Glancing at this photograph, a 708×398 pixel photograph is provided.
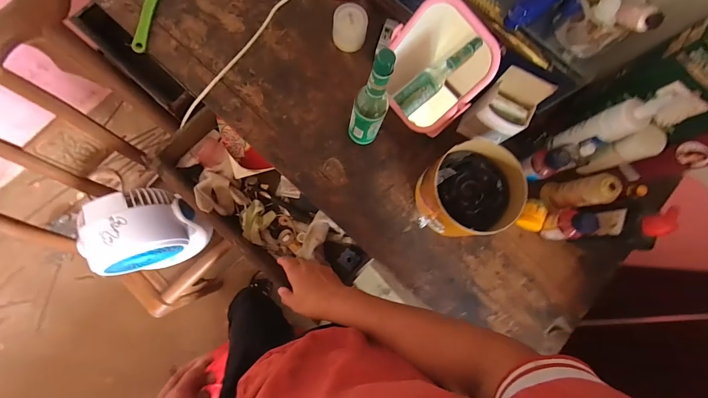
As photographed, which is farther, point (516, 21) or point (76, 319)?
point (76, 319)

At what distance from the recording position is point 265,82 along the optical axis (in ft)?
1.92

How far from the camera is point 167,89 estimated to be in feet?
2.59

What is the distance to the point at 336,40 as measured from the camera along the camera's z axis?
1.947 feet

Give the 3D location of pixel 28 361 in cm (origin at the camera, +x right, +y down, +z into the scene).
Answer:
(-130.6, 65.1, 131.1)

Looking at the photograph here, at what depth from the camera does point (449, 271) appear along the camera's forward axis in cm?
55.7

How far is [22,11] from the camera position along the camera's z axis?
510mm

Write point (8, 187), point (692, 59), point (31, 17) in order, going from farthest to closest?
point (8, 187), point (31, 17), point (692, 59)

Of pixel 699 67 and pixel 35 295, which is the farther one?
pixel 35 295

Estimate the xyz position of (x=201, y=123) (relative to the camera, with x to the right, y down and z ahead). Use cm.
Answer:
(-30.4, -15.0, 64.9)

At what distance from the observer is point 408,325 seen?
39.5 cm

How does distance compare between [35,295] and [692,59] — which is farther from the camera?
[35,295]

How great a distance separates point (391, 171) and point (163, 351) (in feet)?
4.40

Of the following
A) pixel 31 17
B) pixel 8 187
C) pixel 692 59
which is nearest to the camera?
pixel 692 59

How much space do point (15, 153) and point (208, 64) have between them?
1.426 feet

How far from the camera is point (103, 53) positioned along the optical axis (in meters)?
0.61

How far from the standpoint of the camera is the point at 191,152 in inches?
25.98

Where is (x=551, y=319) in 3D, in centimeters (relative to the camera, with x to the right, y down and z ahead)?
(33.9, 20.6, 56.1)

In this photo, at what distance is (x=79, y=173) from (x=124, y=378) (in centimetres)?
101.5

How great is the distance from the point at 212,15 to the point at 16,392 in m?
1.73

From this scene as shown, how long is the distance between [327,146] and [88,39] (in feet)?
1.56

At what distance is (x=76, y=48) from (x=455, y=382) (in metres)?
0.78

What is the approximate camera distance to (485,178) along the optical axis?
52.2 centimetres
